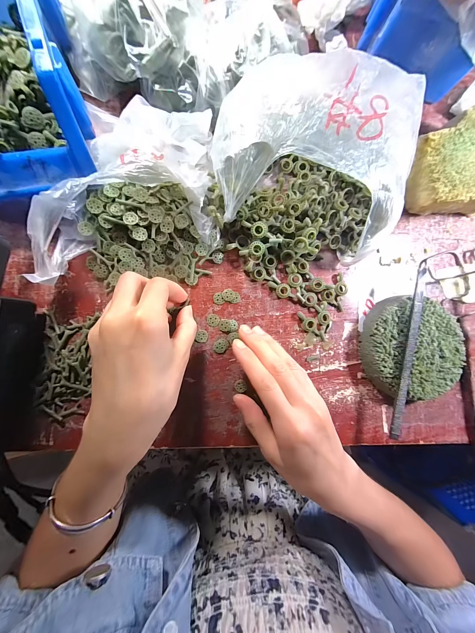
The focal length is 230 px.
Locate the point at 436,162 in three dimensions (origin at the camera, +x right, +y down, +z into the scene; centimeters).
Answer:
(19.3, -15.0, 22.6)

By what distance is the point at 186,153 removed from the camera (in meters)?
0.184

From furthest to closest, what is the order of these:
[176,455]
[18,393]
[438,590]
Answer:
1. [176,455]
2. [438,590]
3. [18,393]

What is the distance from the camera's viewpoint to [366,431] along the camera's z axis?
241 millimetres

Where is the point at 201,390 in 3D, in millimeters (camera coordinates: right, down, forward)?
(-34, 69, 220)

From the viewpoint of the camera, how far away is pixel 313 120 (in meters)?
0.177

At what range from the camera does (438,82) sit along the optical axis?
0.838 feet

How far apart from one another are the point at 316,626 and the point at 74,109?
398 mm

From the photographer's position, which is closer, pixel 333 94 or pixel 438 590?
pixel 333 94

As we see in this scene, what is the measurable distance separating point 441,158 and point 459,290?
14.0cm

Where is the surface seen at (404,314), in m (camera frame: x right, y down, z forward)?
(0.164, -0.002, 0.228)

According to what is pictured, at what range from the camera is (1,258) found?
153mm

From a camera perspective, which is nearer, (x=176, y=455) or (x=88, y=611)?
(x=88, y=611)

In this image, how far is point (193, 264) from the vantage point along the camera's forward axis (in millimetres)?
221

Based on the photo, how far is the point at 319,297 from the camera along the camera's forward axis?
9.55 inches

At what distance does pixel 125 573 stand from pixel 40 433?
126 mm

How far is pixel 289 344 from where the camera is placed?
235 millimetres

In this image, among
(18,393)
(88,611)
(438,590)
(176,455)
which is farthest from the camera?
(176,455)

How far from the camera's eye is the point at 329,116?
0.589 ft

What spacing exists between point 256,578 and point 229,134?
35.2cm

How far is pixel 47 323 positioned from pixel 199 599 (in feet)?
0.809

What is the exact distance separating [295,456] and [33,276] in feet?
0.792
